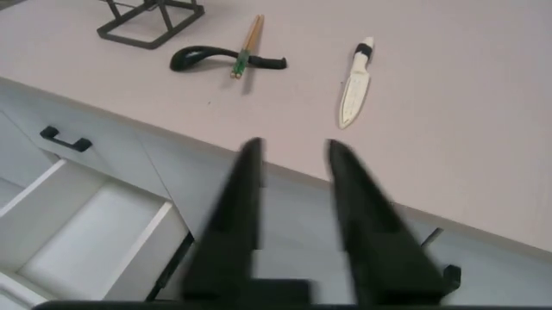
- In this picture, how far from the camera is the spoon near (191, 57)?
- The camera is 403 mm from the spoon near (191, 57).
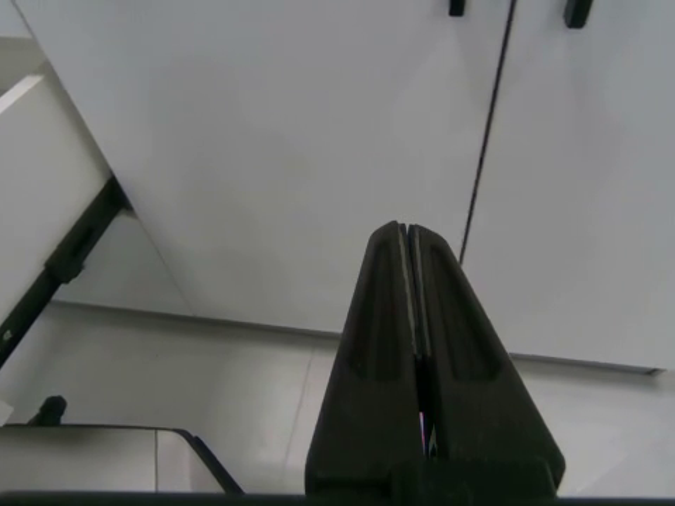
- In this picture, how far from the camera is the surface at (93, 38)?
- The camera is 378 mm from the surface at (93, 38).
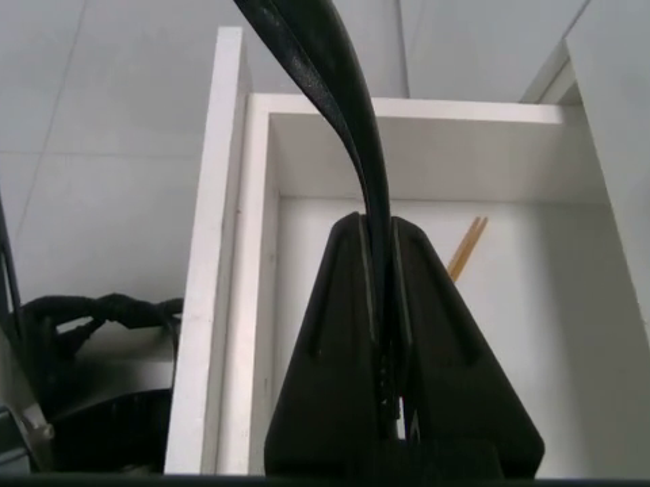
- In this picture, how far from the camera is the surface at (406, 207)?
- The camera is 444 mm from the surface at (406, 207).
